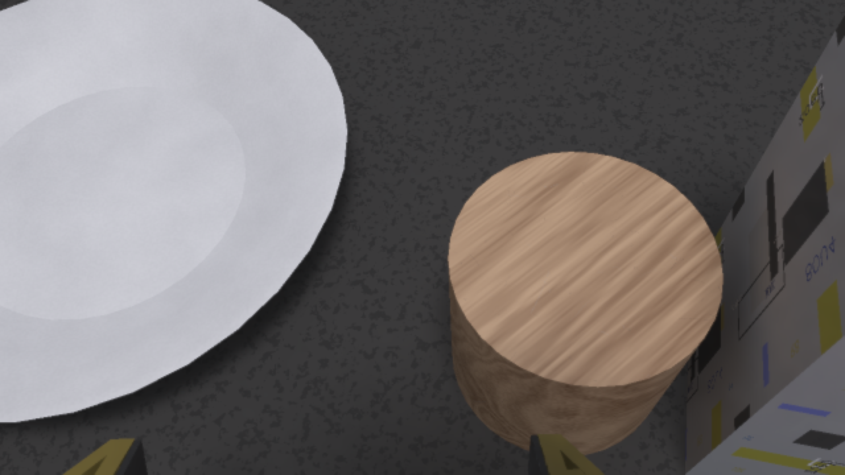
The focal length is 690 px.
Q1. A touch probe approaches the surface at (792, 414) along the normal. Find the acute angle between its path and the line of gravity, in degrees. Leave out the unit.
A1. 90

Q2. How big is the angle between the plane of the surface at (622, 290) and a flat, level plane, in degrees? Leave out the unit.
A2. 0

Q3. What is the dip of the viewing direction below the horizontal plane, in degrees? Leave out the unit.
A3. 58

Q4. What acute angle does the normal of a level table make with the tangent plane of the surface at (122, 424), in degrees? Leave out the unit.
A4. 90

